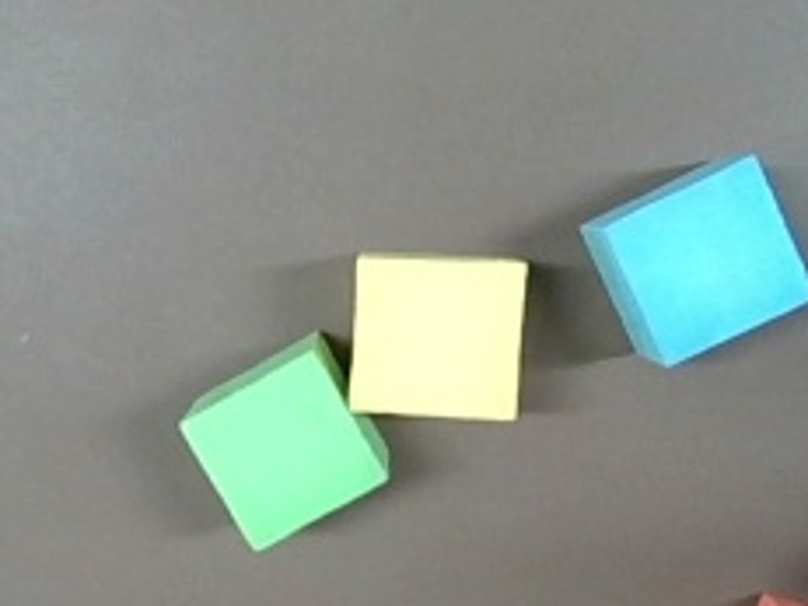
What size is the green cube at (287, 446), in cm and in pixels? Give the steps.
Physical size ≈ 6.4 cm
Endpoints: (246, 374), (328, 516)
Size in pixels = √((328 − 246)² + (516 − 374)²) = 164 px
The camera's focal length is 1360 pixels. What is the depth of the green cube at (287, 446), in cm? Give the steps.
Depth = focal length × physical size / size in pixels = 1360 × 6.4 / 164 = 53.1 cm
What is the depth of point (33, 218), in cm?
57.2
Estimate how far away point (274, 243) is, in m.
0.570
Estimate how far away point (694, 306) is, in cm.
51.1
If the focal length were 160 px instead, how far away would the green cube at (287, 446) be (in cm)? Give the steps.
Depth = focal length × physical size / size in pixels = 160 × 6.4 / 164 = 6.2 cm
